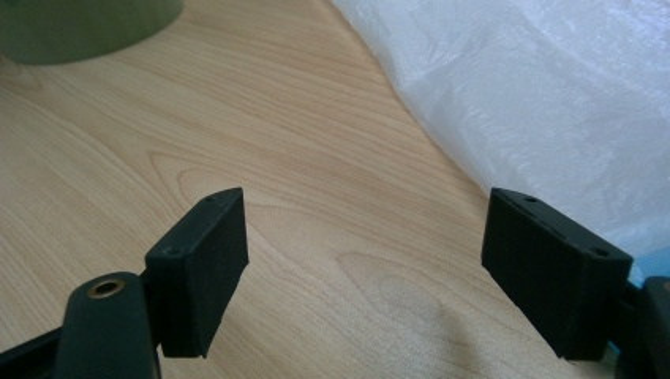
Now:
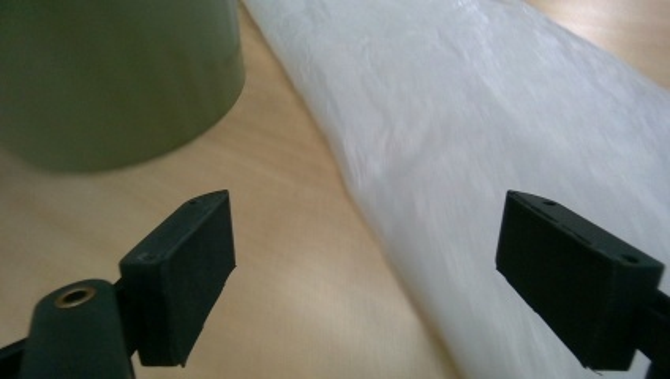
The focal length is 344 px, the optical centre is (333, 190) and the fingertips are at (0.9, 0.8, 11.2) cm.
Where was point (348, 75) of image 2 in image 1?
[398, 10]
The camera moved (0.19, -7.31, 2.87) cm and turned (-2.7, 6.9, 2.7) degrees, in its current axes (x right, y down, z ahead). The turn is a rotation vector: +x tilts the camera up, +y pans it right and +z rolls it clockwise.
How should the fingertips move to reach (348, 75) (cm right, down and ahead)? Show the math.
Match in image 1: (398, 10)
Lens distortion: small
Without the rotation = (398, 10) rotated by (2.7, -6.9, -2.7) degrees = (348, -10)
Shift in y = -10 - 75 = -85 px
Pixels from centre = -10 - 190 = -200 px
Depth = (focal length * move down - pixels from centre * move ahead) / shift = (344 * (-7.31) - (-200) * 2.87) / (-85) = (-2514.64 - (-574)) / (-85) = -1940.64 / (-85) = 22.8 cm
Right of the camera = (x - centre x) * depth / focal length = (348 - 333) * 22.8 / 344 = 1.0 cm
Down from the camera = (y - centre y) * depth / focal length = (75 - 190) * 22.8 / 344 = -7.6 cm
From the fingertips = (right, down, depth) - fingertips = (1.0, -7.6, 22.8) - (0.9, 0.8, 11.2) = (0.1, -8.4, 11.6) cm
Between the fingers? no
